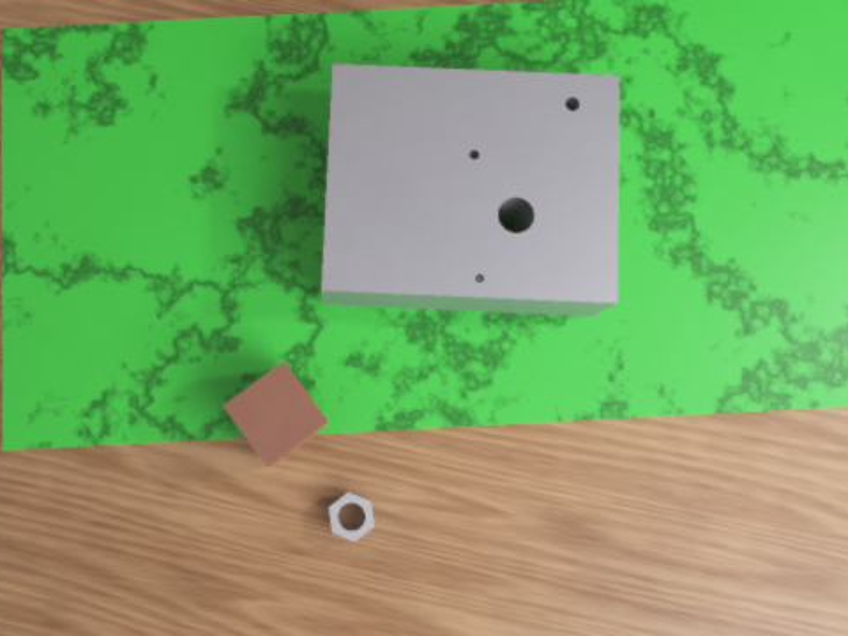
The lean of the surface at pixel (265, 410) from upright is 90°.
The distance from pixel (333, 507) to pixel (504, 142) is 24.1 centimetres.
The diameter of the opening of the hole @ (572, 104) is 0.9 centimetres.
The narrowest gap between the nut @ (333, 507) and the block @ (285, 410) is 4.0 centimetres.
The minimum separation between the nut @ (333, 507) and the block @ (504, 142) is 11.6 centimetres.
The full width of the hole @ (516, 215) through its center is 2.1 centimetres.
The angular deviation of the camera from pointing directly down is 9°.
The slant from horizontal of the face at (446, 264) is 0°.
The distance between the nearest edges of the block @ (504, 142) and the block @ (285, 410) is 4.5 centimetres.
